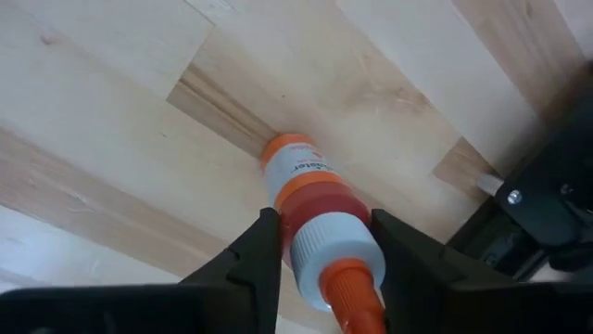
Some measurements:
Which is closest to the camera between point column 134, row 196 and the orange bottle at pixel column 310, row 200?
The orange bottle at pixel column 310, row 200, by the look of it.
Given point column 144, row 248 and point column 143, row 52, return the one farther from the camera.
Point column 144, row 248 is the farther one.
How far apart are the orange bottle at pixel column 310, row 200 and point column 382, row 160 in real space, point to point (cm)? No need to be exact.
About 10 cm apart.
Measure point column 91, row 232 to point column 522, row 265, straight line. I need it in cm. No need to be exact.
Approximately 28 cm.
How far off is point column 134, row 196 from point column 144, row 248 (cm)? No need to be exact.
Somewhere around 3 cm.
please estimate depth for point column 382, row 160
I need it in cm. No need to be exact.
I'd say 19 cm.
Find which of point column 522, row 265 and point column 91, row 232 lies farther from the camera.
Probably point column 522, row 265.
Quick check: how far is point column 562, row 218 from point column 143, row 52 (cm)? No need to be exact.
roughly 27 cm
